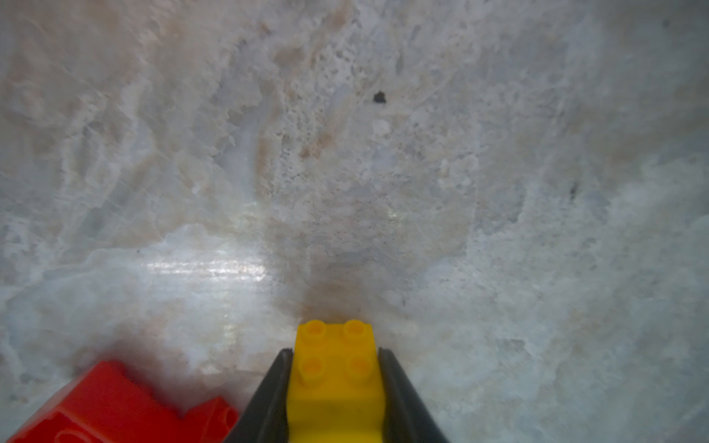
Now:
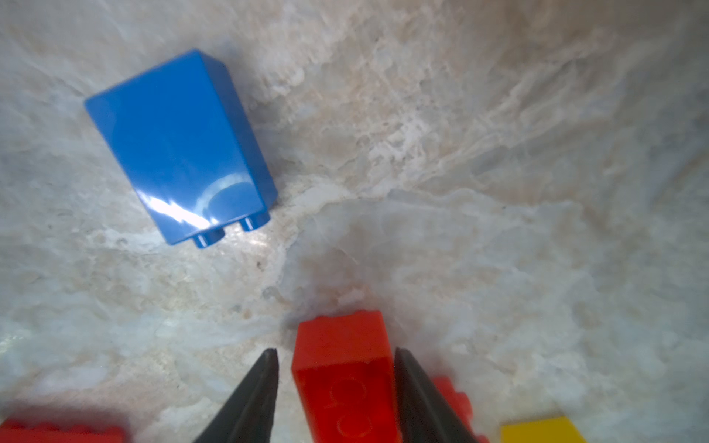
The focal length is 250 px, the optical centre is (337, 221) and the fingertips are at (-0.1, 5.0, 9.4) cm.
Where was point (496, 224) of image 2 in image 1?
[144, 265]
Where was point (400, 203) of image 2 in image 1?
[59, 280]
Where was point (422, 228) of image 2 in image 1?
[91, 291]
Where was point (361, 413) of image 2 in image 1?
out of view
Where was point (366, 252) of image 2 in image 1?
[67, 324]
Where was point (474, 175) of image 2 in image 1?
[93, 237]
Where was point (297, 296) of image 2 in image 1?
[47, 373]
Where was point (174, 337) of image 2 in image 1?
out of view
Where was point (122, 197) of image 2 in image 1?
out of view
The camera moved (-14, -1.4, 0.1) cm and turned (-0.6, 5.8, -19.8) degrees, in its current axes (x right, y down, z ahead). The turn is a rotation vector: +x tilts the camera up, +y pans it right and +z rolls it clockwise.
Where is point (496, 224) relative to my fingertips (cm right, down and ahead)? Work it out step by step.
Same point in image 1: (144, 265)
Lens distortion: small
Without the rotation = (144, 265) rotated by (0.6, -5.8, 19.8) degrees = (97, 188)
Shift in x = 97 − 496 = -399 px
Pixels from centre = 97 − 337 = -240 px
Depth = (focal length × move right − pixels from centre × move ahead) ÷ shift = (250 × (-14) − (-240) × 0.1) ÷ (-399) = (-3500 − (-24)) ÷ (-399) = -3476 ÷ (-399) = 8.7 cm
Right of the camera = (x − centre x) × depth ÷ focal length = (496 − 337) × 8.7 ÷ 250 = 5.5 cm
Down from the camera = (y − centre y) × depth ÷ focal length = (224 − 221) × 8.7 ÷ 250 = 0.1 cm
Offset = (right, down, depth) − fingertips = (5.5, 0.1, 8.7) − (-0.1, 5.0, 9.4) = (5.6, -4.9, -0.7) cm
Would closing now pinch that exact spot? no
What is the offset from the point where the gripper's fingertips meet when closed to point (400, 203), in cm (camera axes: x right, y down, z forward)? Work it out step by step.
Same point in image 1: (59, 280)
Lens distortion: small
Without the rotation = (59, 280) rotated by (0.6, -5.8, 19.8) degrees = (-9, 170)
Shift in x = -9 − 400 = -409 px
Pixels from centre = -9 − 337 = -346 px
Depth = (focal length × move right − pixels from centre × move ahead) ÷ shift = (250 × (-14) − (-346) × 0.1) ÷ (-409) = (-3500 − (-34.6)) ÷ (-409) = -3465.4 ÷ (-409) = 8.5 cm
Right of the camera = (x − centre x) × depth ÷ focal length = (400 − 337) × 8.5 ÷ 250 = 2.1 cm
Down from the camera = (y − centre y) × depth ÷ focal length = (203 − 221) × 8.5 ÷ 250 = -0.6 cm
Offset = (right, down, depth) − fingertips = (2.1, -0.6, 8.5) − (-0.1, 5.0, 9.4) = (2.2, -5.6, -0.9) cm
Would closing now pinch that exact spot? no
